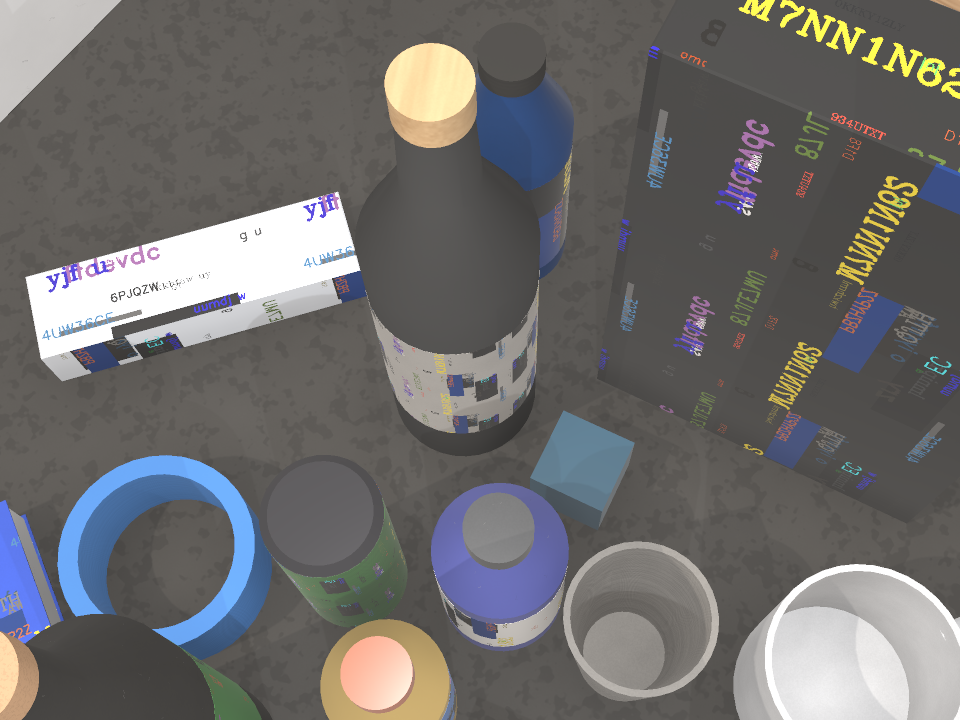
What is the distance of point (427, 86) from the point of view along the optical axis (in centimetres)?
43.8

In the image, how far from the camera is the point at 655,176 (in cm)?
49.8

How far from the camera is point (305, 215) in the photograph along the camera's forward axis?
0.72 meters

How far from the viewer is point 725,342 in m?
0.60

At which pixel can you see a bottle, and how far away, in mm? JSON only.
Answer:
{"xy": [387, 675], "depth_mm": 550}

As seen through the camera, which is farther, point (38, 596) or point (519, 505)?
point (38, 596)

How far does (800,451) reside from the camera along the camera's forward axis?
26.36 inches

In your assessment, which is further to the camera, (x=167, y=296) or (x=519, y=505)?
(x=167, y=296)

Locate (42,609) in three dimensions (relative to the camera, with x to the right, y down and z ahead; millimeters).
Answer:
(-214, 122, 653)

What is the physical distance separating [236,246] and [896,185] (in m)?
0.39

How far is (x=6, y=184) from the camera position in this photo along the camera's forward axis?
0.77 meters

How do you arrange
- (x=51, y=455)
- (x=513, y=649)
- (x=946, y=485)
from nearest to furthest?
(x=946, y=485) < (x=513, y=649) < (x=51, y=455)

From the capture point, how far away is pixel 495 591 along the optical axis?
572 millimetres

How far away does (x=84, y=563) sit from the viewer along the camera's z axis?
65.3 centimetres

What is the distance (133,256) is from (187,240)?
0.098ft

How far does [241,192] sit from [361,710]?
1.081 ft

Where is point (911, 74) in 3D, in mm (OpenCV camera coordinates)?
(136, -90, 421)

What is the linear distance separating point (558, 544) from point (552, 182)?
17.6cm
